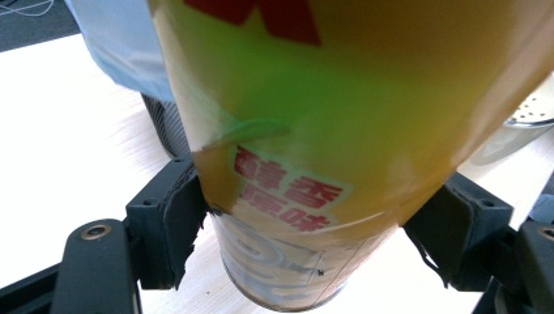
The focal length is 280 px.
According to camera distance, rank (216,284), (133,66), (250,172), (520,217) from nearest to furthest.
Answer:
(250,172)
(133,66)
(216,284)
(520,217)

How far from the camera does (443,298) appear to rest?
25.0 centimetres

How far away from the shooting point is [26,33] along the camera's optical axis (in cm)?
146.9

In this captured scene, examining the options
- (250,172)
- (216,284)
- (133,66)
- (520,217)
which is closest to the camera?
(250,172)

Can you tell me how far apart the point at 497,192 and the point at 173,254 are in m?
0.379

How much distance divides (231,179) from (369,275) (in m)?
0.240

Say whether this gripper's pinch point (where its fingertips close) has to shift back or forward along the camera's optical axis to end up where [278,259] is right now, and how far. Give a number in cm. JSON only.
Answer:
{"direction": "back", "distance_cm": 3.7}

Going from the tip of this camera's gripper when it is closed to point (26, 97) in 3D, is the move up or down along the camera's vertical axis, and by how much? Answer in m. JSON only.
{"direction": "up", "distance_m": 0.081}

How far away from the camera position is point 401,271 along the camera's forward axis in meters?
0.261

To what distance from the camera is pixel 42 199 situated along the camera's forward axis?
27.1cm

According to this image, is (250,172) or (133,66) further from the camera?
(133,66)

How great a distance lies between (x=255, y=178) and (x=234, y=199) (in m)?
0.012

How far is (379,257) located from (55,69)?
46.6 cm

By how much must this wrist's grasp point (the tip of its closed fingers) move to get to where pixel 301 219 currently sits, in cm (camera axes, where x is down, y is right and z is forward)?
(0.6, -0.4, -5.2)

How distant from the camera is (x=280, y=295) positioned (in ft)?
0.307

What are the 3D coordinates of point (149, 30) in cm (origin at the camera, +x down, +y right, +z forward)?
(-6.1, -6.1, 13.6)

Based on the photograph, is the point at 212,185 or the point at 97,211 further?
the point at 97,211

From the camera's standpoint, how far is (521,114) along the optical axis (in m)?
0.260

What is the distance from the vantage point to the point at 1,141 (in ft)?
1.001

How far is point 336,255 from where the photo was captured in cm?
7.5

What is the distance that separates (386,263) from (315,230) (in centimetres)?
23.5

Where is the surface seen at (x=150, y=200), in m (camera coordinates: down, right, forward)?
(0.011, -0.031, 0.070)

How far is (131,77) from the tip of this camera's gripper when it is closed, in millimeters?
118

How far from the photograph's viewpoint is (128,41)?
0.143 metres

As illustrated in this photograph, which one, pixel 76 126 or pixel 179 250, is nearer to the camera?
pixel 179 250

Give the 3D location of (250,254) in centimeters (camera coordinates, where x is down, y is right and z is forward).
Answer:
(2.8, -0.8, 8.0)
